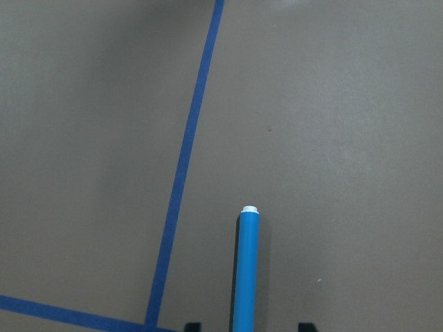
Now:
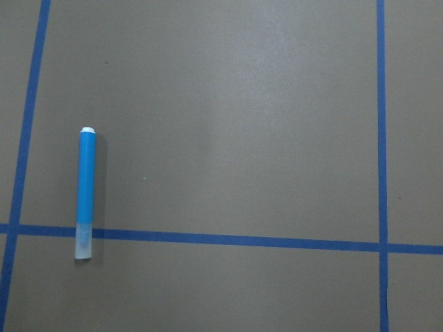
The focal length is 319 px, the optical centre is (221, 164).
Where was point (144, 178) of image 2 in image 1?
[317, 280]
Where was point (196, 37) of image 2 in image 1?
[374, 104]
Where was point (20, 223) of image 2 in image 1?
[158, 325]
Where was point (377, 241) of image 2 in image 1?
out of view
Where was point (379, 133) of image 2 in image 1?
out of view
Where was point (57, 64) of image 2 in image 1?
[213, 130]
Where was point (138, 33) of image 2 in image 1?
[304, 99]
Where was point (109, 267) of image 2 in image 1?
out of view
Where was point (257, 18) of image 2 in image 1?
out of view
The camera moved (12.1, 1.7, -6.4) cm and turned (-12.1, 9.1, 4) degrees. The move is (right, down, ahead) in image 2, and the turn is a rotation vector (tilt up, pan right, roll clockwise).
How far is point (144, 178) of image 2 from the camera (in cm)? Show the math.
Same point in image 1: (317, 280)
Lens distortion: small
Without the rotation = (317, 280) rotated by (12.1, -9.1, -4) degrees = (265, 201)
Disparity in x = 265 - 144 = 121 px
Pixels from centre = 265 - 221 = 44 px
Depth = (focal length * move right - pixels from centre * move ahead) / disparity = (319 * 12.1 - 44 * (-6.4)) / 121 = (3859.9 - (-281.6)) / 121 = 4141.5 / 121 = 34.2 cm
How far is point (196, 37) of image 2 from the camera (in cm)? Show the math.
Same point in image 1: (374, 104)
Lens distortion: small
Without the rotation = (374, 104) rotated by (12.1, -9.1, -4) degrees = (317, 27)
Disparity in x = 317 - 196 = 121 px
Pixels from centre = 317 - 221 = 96 px
Depth = (focal length * move right - pixels from centre * move ahead) / disparity = (319 * 12.1 - 96 * (-6.4)) / 121 = (3859.9 - (-614.4)) / 121 = 4474.3 / 121 = 37.0 cm
